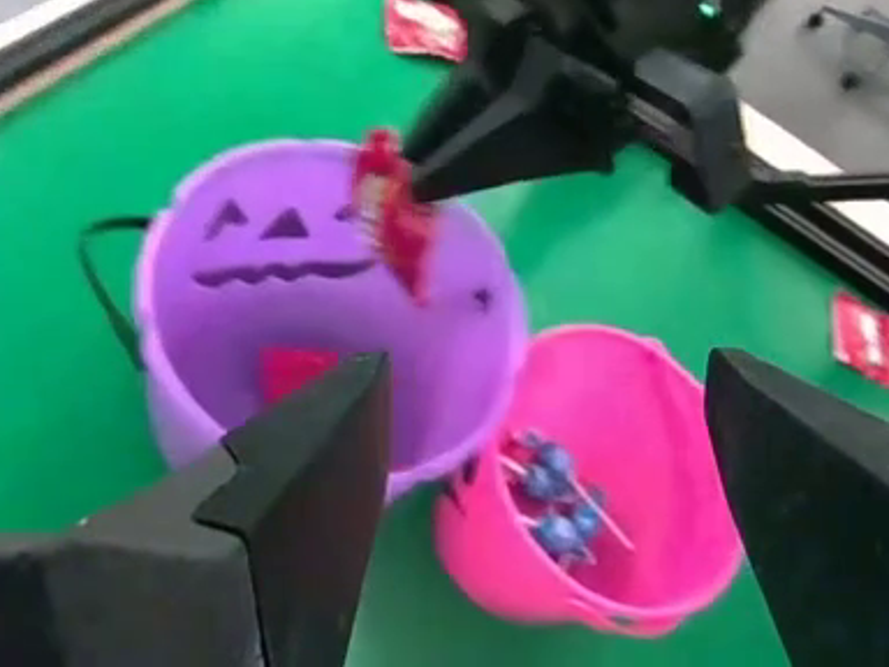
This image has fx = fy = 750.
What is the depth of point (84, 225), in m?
0.450
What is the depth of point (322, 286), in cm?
45.3
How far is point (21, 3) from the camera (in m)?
1.620
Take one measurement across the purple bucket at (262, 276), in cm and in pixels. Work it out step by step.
Physical span ≈ 17.3 cm
Edge pixels: (134, 284), (525, 346)
Apparent span = √((525 − 134)² + (346 − 284)²) = 396 px
